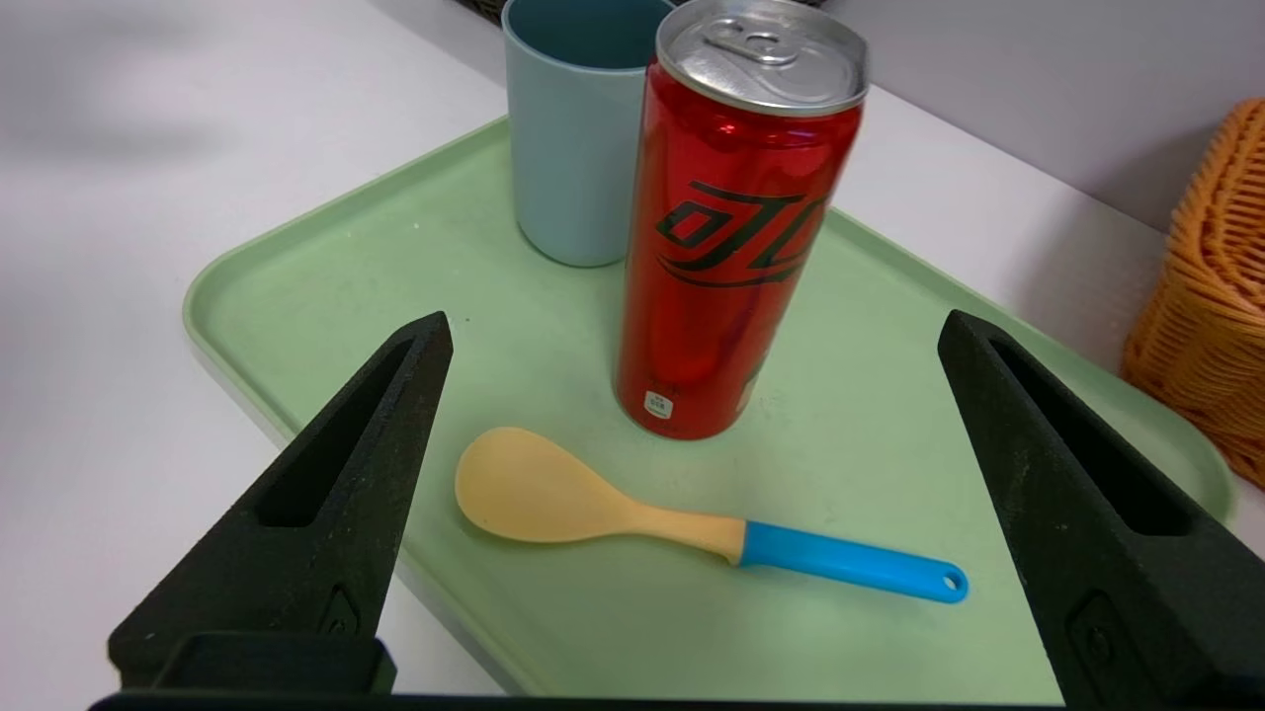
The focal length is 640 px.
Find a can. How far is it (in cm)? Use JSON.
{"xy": [757, 82], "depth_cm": 14.8}
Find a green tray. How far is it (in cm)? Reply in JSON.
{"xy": [621, 615], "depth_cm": 21.5}
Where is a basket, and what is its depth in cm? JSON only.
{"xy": [1192, 361], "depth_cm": 26.1}
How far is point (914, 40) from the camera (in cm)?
42.2
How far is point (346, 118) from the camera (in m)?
0.36
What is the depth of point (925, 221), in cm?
36.8
